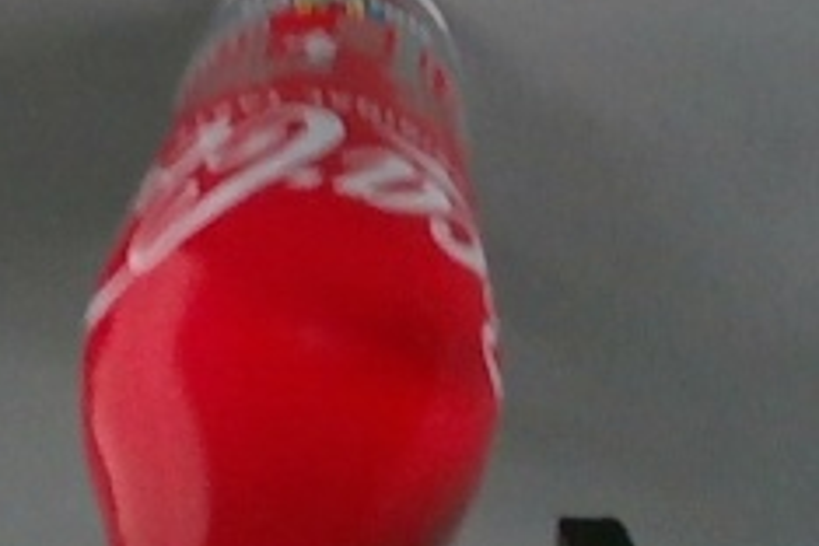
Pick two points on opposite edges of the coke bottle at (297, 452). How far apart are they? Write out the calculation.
Physical span: about 4.2 cm
Opposite edges: (88, 435), (482, 468)
Apparent span = sqrt((482 - 88)^2 + (468 - 435)^2) = 395 px
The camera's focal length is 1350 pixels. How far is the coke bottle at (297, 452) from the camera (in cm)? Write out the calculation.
Distance = focal length * physical span / apparent span = 1350 * 4.2 / 395 = 14.4 cm
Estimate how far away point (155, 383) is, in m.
0.142
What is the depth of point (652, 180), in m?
0.274
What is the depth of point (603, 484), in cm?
29.9
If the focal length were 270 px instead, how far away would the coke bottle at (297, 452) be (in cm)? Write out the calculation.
Distance = focal length * physical span / apparent span = 270 * 4.2 / 395 = 2.9 cm
